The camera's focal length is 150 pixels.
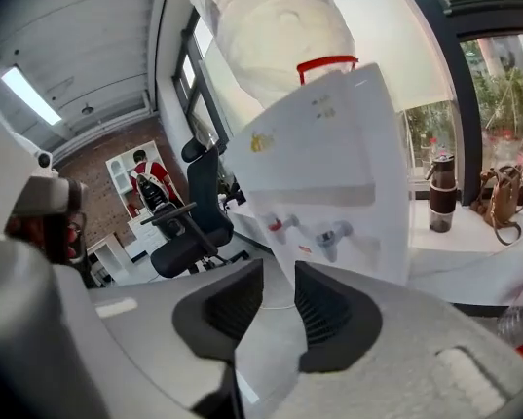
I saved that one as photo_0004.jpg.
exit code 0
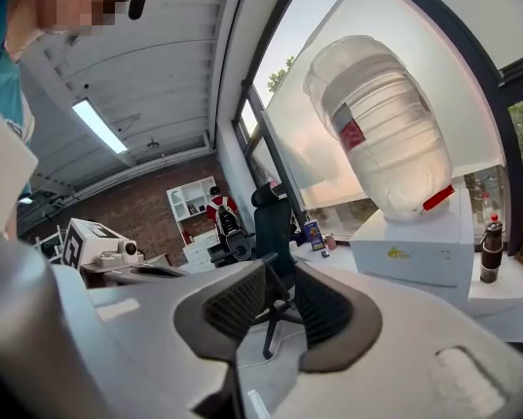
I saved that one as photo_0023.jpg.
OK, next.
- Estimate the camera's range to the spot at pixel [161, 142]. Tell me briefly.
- The camera is separated from the spot at pixel [161, 142] by 249.4cm.
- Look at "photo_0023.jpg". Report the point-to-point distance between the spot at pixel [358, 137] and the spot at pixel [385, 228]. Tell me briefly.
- Between the spot at pixel [358, 137] and the spot at pixel [385, 228], the distance is 23.3cm.
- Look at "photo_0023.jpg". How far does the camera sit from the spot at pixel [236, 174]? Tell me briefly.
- Along the camera's viewing axis, the spot at pixel [236, 174] is 241.2cm out.
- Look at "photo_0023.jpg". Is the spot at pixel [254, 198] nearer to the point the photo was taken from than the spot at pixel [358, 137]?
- No.
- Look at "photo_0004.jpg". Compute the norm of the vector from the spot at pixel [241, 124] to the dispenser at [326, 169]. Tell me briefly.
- The distance separating the spot at pixel [241, 124] and the dispenser at [326, 169] is roughly 127.9cm.
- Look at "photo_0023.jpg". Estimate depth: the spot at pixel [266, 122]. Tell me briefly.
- The depth of the spot at pixel [266, 122] is 150.4cm.
